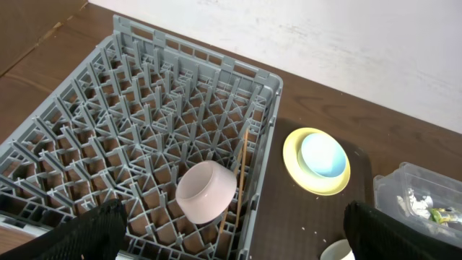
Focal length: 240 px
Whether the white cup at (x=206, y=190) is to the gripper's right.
no
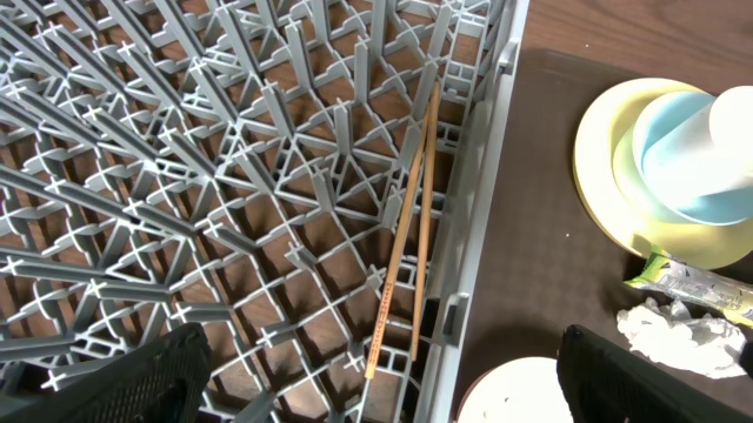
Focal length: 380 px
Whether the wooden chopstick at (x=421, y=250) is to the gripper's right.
yes
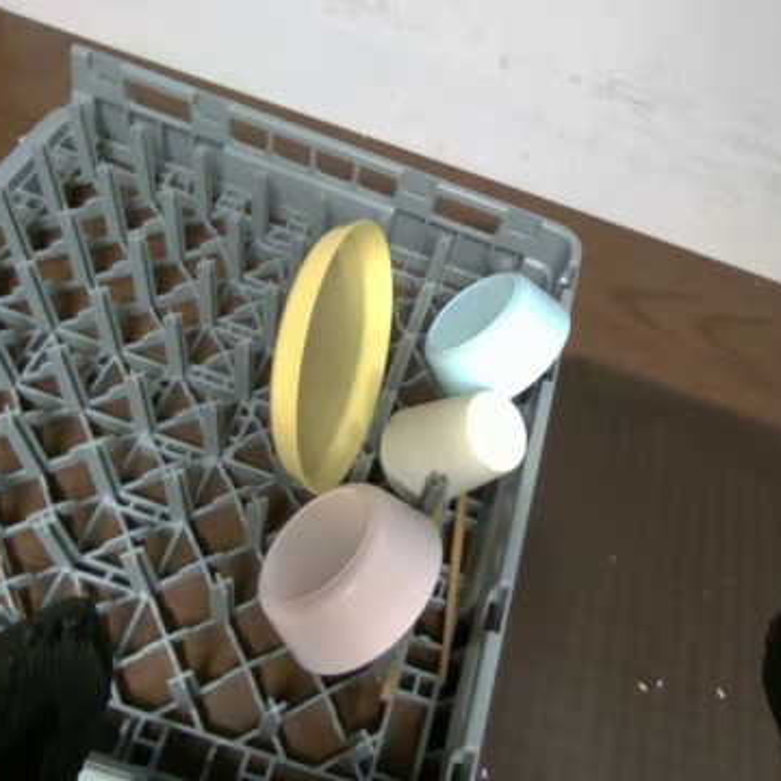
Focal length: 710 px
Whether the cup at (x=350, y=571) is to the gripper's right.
no
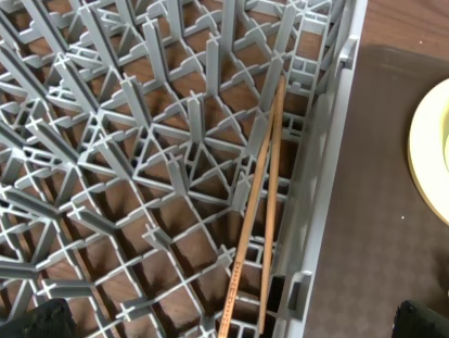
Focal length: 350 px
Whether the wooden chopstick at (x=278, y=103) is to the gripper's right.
yes
